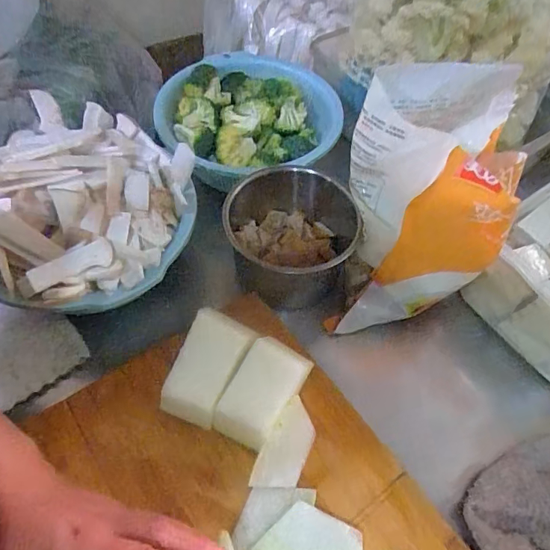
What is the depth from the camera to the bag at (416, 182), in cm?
41.8
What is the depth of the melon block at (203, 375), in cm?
38.7
